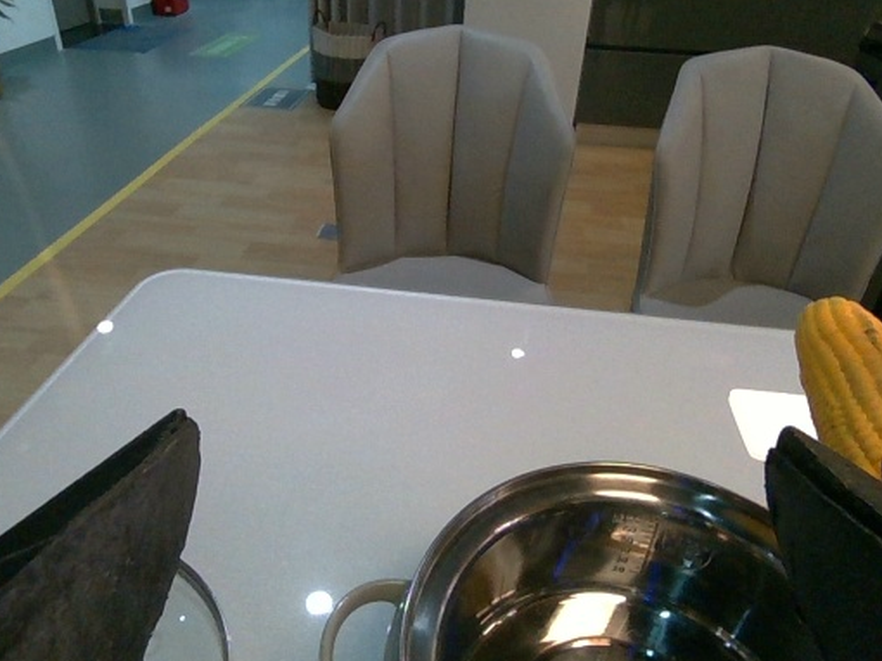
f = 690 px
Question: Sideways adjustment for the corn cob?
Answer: right 0.16m

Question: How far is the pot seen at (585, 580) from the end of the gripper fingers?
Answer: 0.33m

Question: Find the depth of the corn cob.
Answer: 0.25m

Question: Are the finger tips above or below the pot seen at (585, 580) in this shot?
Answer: above

